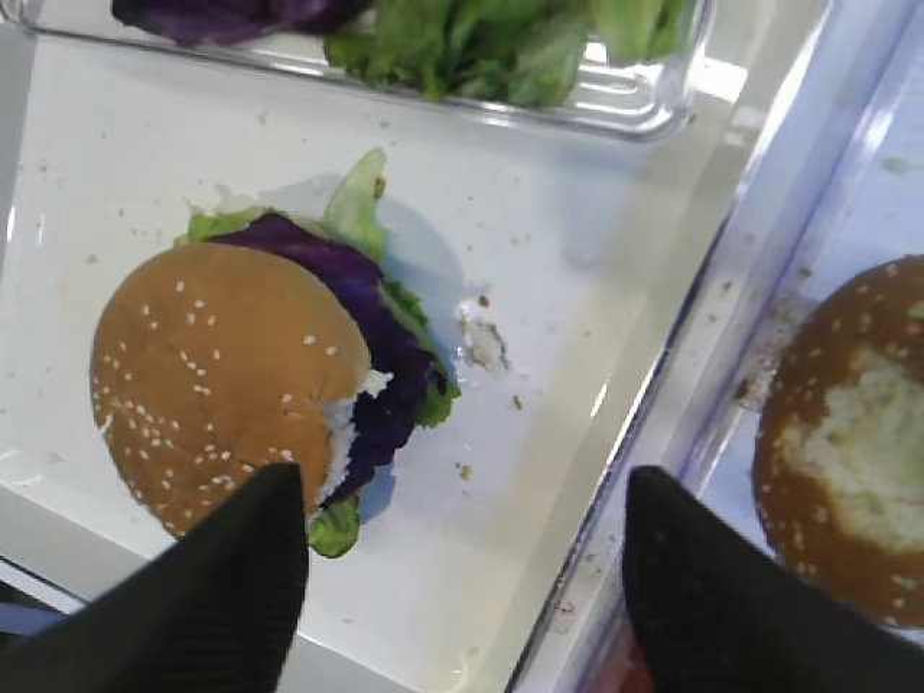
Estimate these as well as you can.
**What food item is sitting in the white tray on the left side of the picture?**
A burger or sandwich

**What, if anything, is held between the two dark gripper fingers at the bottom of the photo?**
Nothing appears to be held between the gripper fingers.

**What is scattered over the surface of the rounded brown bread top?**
It is dotted with small, pale sesame seeds.

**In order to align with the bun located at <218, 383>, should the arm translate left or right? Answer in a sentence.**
Compared with the jaws, the bun located at <218, 383> is off to the left.

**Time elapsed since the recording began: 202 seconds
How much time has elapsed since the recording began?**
202 seconds

